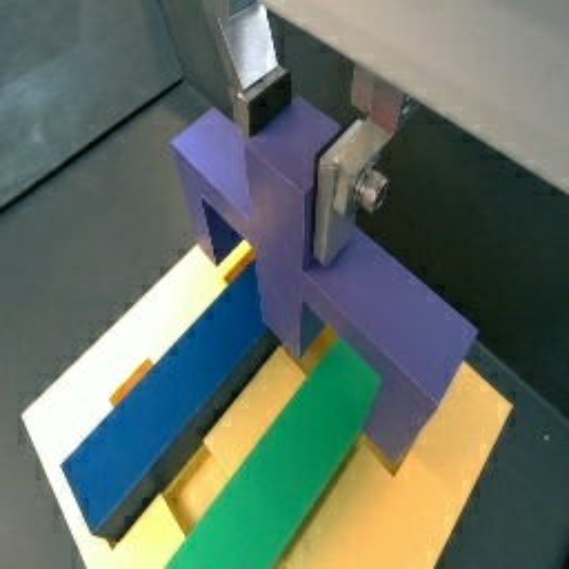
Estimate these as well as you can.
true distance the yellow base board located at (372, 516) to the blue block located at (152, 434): 131 millimeters.
